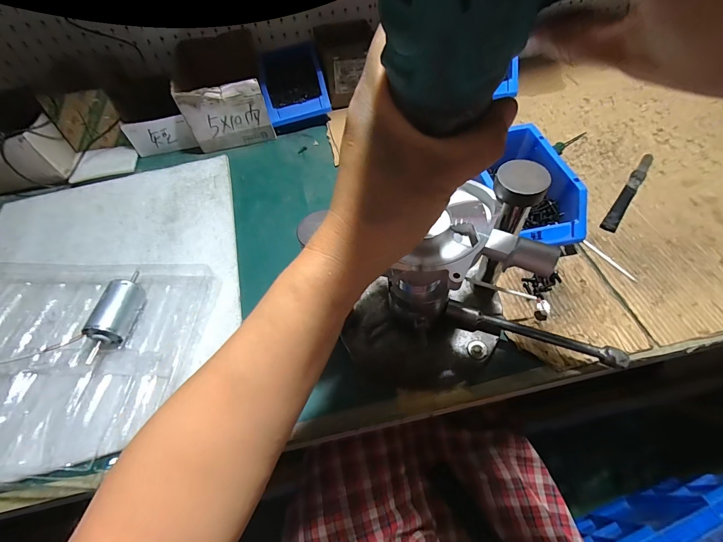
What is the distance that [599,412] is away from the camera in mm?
965

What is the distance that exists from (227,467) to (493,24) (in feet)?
0.764

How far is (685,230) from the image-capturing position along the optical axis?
18.15 inches

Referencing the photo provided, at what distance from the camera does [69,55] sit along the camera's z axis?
64.3 cm

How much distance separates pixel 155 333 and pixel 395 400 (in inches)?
11.93

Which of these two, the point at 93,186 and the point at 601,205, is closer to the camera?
the point at 601,205

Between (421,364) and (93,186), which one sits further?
(93,186)

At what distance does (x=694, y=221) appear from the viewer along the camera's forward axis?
0.467 m

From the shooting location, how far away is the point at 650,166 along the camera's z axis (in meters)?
0.526

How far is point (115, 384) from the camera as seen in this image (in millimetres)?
390

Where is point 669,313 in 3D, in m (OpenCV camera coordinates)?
(0.361, 0.050, 0.401)

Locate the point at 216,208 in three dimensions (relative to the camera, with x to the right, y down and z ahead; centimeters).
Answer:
(-23.2, -10.0, 54.7)

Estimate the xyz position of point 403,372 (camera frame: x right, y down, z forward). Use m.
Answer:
(0.046, 0.111, 0.373)

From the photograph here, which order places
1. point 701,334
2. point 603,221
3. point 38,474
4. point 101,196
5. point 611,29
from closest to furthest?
1. point 611,29
2. point 38,474
3. point 701,334
4. point 603,221
5. point 101,196

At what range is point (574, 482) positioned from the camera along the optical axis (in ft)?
2.919

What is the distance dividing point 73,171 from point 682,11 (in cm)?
82.2

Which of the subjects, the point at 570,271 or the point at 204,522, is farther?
the point at 570,271

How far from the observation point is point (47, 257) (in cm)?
51.4

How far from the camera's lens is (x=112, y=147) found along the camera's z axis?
649 millimetres

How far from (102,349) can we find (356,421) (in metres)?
0.314

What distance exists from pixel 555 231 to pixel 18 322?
714 millimetres

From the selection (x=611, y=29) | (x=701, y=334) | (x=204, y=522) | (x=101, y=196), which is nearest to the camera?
(x=611, y=29)

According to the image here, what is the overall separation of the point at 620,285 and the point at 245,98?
2.023 ft
